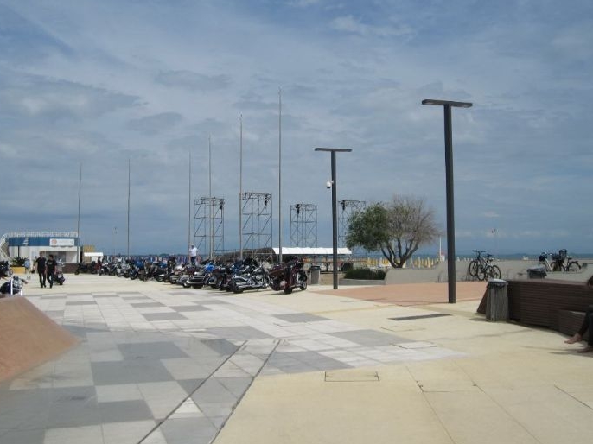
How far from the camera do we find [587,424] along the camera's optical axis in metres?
5.65

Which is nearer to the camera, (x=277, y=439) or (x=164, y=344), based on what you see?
(x=277, y=439)

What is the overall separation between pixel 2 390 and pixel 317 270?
19358mm

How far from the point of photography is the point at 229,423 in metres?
5.89

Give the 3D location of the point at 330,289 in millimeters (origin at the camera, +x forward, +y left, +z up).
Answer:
(22618, -1196, -2380)

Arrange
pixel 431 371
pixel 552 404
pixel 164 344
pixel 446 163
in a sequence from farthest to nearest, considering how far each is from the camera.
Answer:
1. pixel 446 163
2. pixel 164 344
3. pixel 431 371
4. pixel 552 404

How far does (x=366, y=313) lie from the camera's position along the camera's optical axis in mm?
14700

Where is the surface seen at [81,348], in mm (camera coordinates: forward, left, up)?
(10408, 3470, -2046)

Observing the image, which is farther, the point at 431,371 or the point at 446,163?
the point at 446,163

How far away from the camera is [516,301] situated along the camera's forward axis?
1248cm

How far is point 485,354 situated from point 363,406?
3451 millimetres

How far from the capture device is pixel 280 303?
58.8ft

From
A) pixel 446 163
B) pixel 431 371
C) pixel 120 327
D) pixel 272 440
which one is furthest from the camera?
pixel 446 163

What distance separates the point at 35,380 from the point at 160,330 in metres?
4.89

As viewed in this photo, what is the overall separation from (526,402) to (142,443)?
12.2 feet

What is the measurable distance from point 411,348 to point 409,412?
12.5ft

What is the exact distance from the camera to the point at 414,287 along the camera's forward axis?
2236cm

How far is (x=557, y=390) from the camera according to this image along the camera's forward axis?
692 cm

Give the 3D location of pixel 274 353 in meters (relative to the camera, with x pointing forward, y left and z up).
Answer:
(9.76, 0.33, -1.99)

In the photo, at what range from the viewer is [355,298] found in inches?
731

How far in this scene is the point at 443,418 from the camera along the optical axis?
232 inches

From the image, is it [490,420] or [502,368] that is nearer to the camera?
[490,420]

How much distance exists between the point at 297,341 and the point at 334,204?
12221 millimetres
